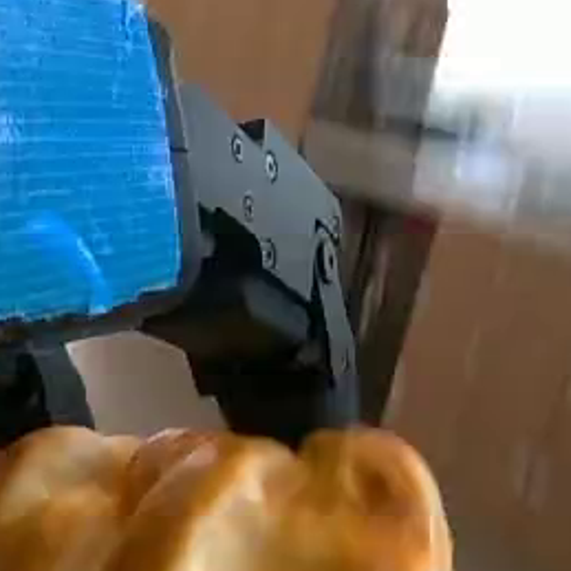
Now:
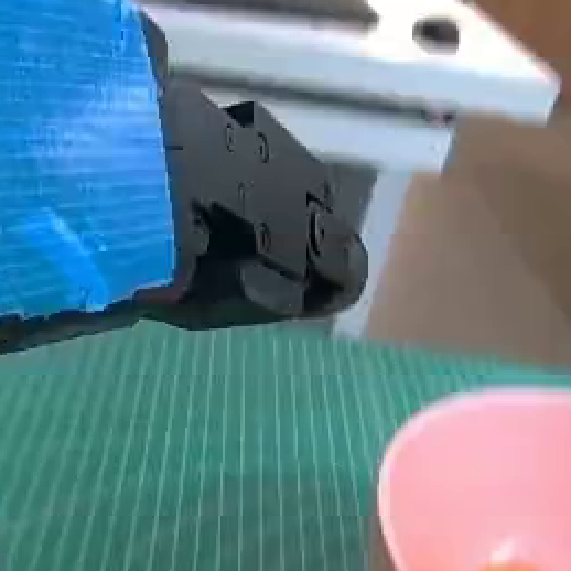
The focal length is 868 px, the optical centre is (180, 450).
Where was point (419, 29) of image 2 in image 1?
hidden
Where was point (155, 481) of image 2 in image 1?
out of view
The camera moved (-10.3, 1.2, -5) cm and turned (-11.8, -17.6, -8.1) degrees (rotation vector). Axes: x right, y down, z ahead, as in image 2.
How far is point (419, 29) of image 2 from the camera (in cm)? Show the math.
In image 1: hidden, so can't triangulate
Estimated depth: about 107.7 cm
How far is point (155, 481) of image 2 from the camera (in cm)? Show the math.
In image 1: out of view, so can't triangulate
Estimated depth: about 40.9 cm
